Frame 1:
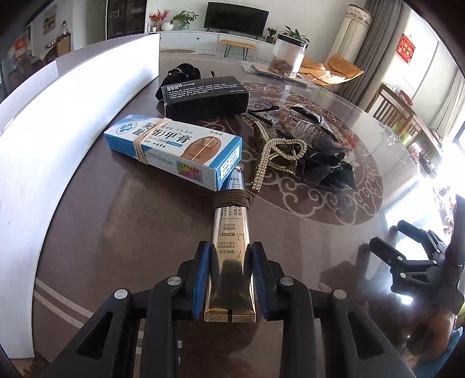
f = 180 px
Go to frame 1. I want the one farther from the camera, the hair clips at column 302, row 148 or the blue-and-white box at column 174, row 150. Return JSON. {"result": "hair clips"}
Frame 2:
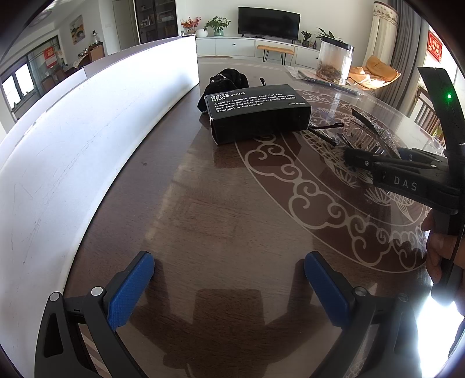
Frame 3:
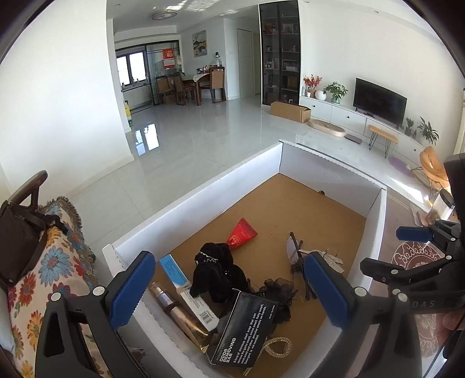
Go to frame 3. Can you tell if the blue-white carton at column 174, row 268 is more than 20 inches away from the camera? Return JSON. {"result": false}
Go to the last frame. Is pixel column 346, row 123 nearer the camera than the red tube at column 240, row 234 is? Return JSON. {"result": false}
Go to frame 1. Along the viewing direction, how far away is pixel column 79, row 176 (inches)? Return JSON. {"result_in": 5.6}
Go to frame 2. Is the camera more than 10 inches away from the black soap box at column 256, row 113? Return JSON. {"result": false}
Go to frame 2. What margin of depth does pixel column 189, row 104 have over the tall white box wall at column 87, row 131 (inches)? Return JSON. {"result_in": 5.1}
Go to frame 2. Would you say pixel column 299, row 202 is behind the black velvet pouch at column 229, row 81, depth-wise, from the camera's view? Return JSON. {"result": false}
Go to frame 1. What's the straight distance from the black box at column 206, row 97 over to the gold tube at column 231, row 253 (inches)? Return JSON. {"result_in": 6.7}
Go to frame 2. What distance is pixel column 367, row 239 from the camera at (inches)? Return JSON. {"result_in": 4.7}
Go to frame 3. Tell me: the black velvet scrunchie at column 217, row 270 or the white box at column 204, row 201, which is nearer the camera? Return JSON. {"result": "black velvet scrunchie"}
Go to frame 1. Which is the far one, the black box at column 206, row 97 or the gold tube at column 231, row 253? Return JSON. {"result": "black box"}
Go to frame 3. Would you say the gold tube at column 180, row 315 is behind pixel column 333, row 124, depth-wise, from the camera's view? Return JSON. {"result": false}
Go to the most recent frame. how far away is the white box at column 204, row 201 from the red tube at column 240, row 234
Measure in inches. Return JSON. {"result_in": 3.6}
